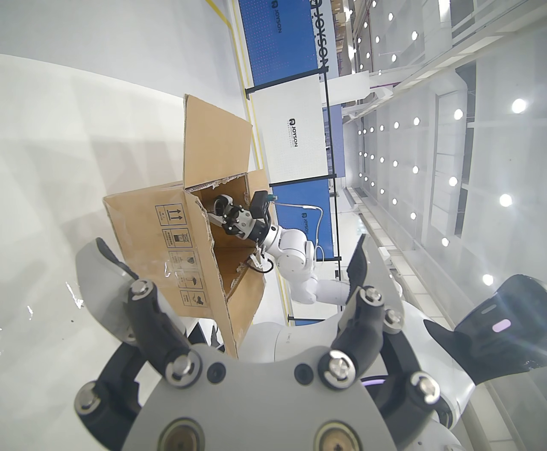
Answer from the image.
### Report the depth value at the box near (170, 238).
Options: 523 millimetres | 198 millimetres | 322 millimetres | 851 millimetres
322 millimetres

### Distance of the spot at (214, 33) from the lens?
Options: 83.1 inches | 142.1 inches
83.1 inches

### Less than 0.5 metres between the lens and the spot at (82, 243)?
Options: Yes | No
Yes

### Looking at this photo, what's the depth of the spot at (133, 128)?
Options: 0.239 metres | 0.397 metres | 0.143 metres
0.397 metres

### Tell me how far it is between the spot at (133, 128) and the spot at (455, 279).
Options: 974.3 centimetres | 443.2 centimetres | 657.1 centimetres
657.1 centimetres

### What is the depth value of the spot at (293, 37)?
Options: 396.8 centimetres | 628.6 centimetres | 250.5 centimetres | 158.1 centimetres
250.5 centimetres

